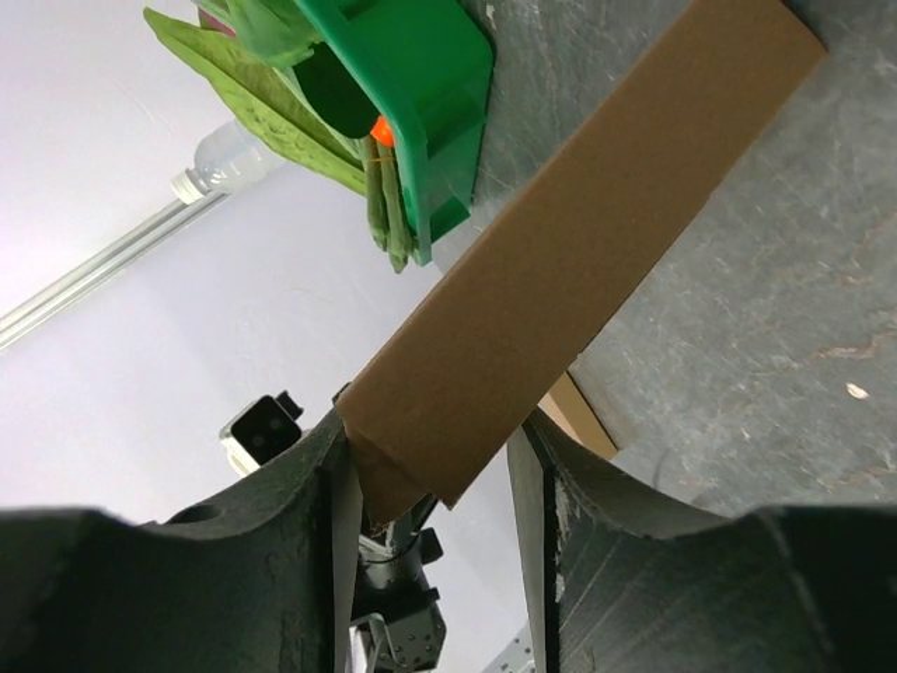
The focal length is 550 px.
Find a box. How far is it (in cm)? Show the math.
Position in the image: (471, 363)
Opposite edges: (512, 204), (624, 299)
Apparent size = sqrt((624 - 512)^2 + (299 - 204)^2) = 147 px
True size ≈ 3.2 cm
Distance from the camera = focal length * true size / apparent size = 550 * 3.2 / 147 = 12.0 cm
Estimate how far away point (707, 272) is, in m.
0.216
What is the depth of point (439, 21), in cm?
24.1
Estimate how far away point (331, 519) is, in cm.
9.0
